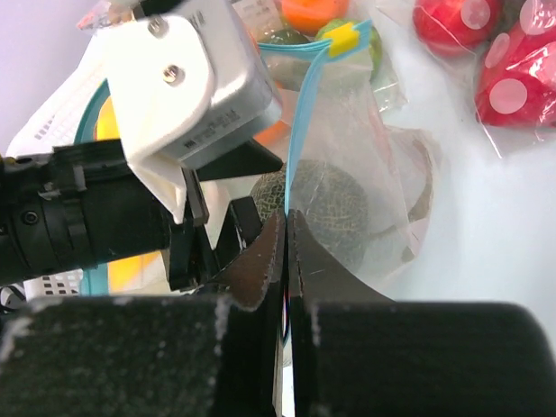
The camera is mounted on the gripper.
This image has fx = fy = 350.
How far off is the spot at pixel [135, 243] from whoever took this picture?
A. 0.074 m B. 0.158 m
B
camera distance: the spot at pixel [63, 94] less than the spot at pixel [114, 185]?
A. No B. Yes
A
How far from the camera would you say the spot at pixel [425, 136] is?
A. 0.188 m B. 0.332 m
B
From where this photo was taken, how far away is the spot at pixel [471, 287]?
A. 0.160 m B. 0.096 m C. 0.265 m
C
What's the camera depth reading for the spot at pixel [175, 233]?
A. 0.049 m B. 0.156 m C. 0.088 m
B
How far does the camera sit from the spot at pixel [66, 106]?
A. 0.821 m B. 0.473 m
B
Give an estimate of the distance between the spot at pixel [471, 287] and the spot at pixel [425, 136].
A. 0.147 m B. 0.101 m
A
